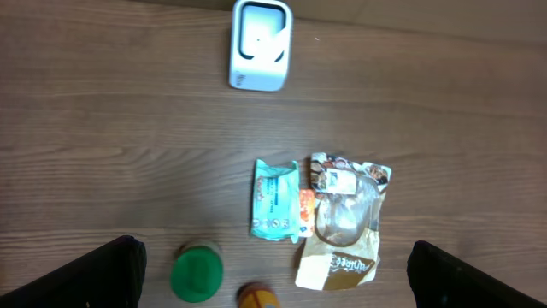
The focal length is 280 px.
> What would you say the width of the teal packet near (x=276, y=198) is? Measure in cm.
The estimated width of the teal packet near (x=276, y=198) is 7.1 cm.
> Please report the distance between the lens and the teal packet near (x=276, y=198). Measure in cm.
From where the picture was taken, the teal packet near (x=276, y=198) is about 43.3 cm away.
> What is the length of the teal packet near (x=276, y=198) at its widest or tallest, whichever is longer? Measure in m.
The estimated length of the teal packet near (x=276, y=198) is 0.116 m.
